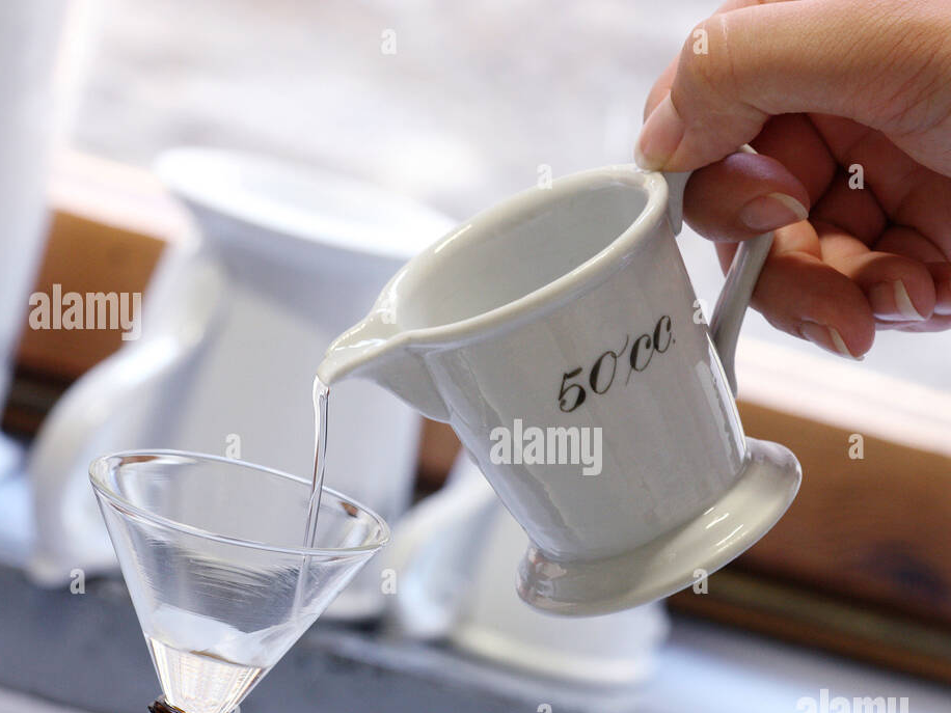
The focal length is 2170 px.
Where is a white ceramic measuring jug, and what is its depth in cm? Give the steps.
Position in the image: (586, 385)
Edge pixels: (472, 219), (711, 571)
Apparent size = √((711 - 472)² + (571 - 219)²) = 425 px
True size ≈ 6.6 cm
Distance = focal length · true size / apparent size = 2170 · 6.6 / 425 = 33.7 cm
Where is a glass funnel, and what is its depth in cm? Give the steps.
Position in the image: (225, 565)
Edge pixels: (99, 459), (301, 632)
Apparent size = √((301 - 99)² + (632 - 459)²) = 266 px
True size ≈ 4.0 cm
Distance = focal length · true size / apparent size = 2170 · 4.0 / 266 = 32.6 cm
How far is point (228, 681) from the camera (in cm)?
32.8
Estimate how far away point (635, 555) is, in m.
0.344
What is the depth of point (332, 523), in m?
0.346
